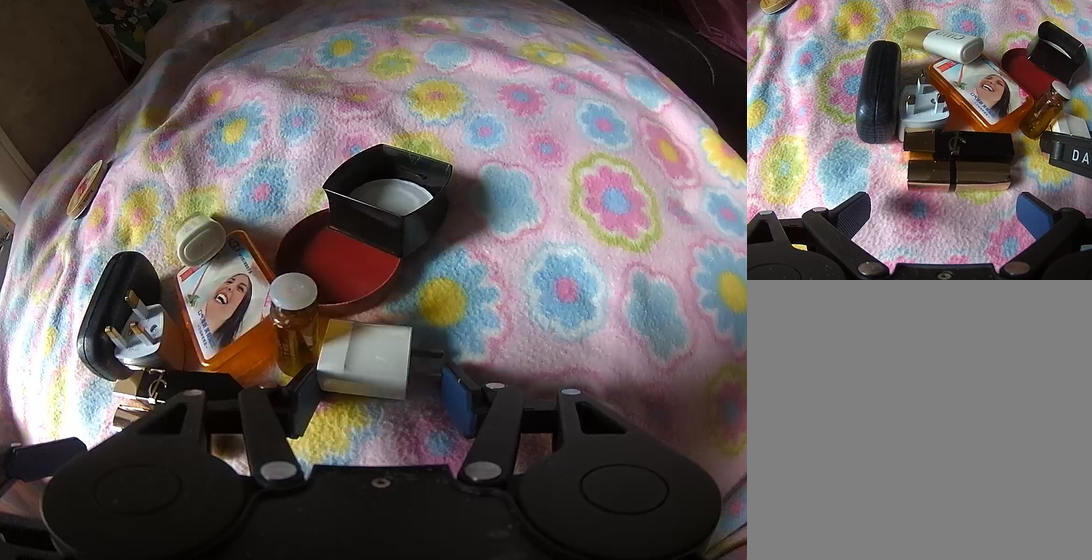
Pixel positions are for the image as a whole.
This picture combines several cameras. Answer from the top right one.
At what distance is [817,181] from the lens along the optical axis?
0.17 meters

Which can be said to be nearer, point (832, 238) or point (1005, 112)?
point (832, 238)

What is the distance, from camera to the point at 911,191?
0.17 m

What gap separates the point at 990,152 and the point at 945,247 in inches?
2.91

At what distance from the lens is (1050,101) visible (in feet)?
0.54

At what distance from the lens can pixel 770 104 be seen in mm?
205

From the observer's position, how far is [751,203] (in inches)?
6.62

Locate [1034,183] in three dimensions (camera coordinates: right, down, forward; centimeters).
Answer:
(8.6, 3.3, 17.2)

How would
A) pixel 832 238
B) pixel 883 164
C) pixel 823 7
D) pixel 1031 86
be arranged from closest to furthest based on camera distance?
pixel 832 238 < pixel 883 164 < pixel 1031 86 < pixel 823 7

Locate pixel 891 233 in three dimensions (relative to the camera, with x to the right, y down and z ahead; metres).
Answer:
(-0.020, 0.064, 0.161)

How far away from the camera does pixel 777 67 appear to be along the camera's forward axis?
0.22m

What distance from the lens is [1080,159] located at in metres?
0.11

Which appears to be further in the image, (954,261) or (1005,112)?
(1005,112)

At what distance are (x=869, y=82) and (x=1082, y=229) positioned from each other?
152 millimetres

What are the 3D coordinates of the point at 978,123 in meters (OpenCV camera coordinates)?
(0.044, -0.012, 0.182)

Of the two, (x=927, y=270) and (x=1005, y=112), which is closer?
(x=927, y=270)

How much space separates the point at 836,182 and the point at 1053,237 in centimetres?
14.7

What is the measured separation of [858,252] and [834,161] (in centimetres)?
12.1

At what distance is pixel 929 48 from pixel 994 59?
0.07 meters

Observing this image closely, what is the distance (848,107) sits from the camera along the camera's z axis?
208 millimetres

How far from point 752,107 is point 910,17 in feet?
0.62

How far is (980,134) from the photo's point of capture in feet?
0.57

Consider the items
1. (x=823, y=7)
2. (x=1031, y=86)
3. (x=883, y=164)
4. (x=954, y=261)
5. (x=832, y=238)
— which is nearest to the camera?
(x=832, y=238)
